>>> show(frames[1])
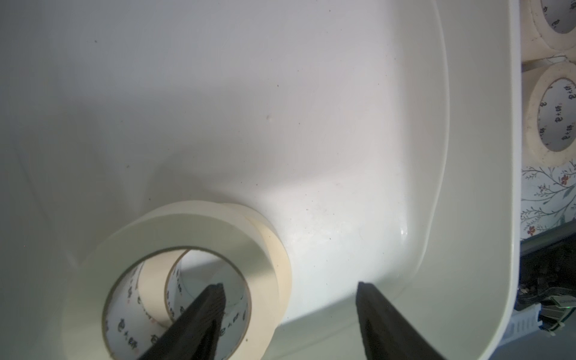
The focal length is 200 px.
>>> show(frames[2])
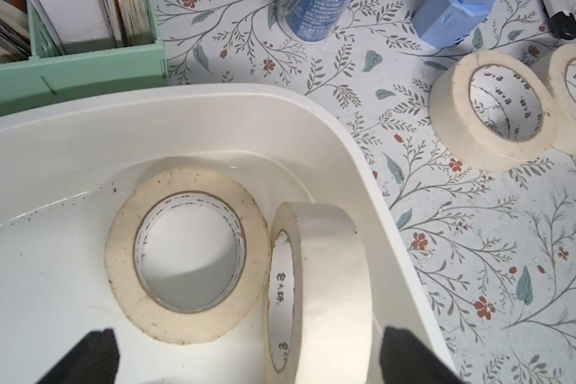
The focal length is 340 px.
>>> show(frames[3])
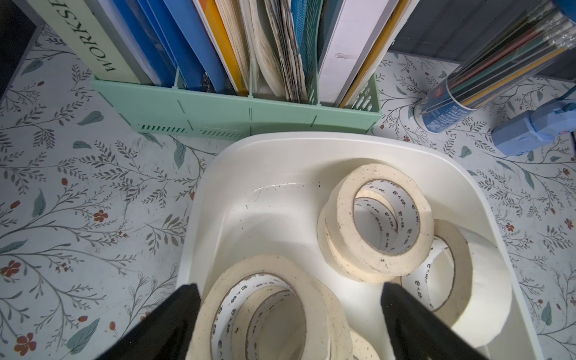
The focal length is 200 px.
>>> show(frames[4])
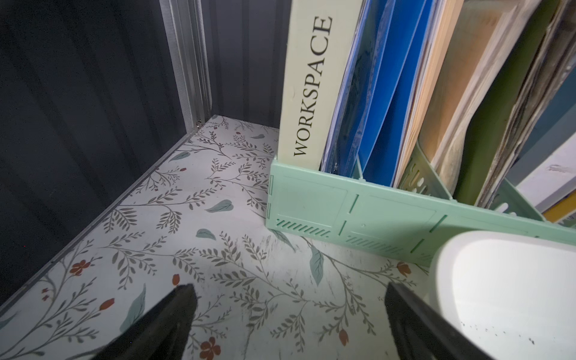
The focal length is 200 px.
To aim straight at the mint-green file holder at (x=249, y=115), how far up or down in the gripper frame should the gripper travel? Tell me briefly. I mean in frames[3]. Around 4.2 cm up, I think.
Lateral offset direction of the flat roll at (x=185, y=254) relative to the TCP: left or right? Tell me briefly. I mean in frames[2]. My answer: left.
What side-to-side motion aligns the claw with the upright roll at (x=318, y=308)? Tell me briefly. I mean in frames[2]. 3.7 cm right, more or less.
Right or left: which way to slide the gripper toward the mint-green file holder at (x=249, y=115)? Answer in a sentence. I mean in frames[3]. That's left.
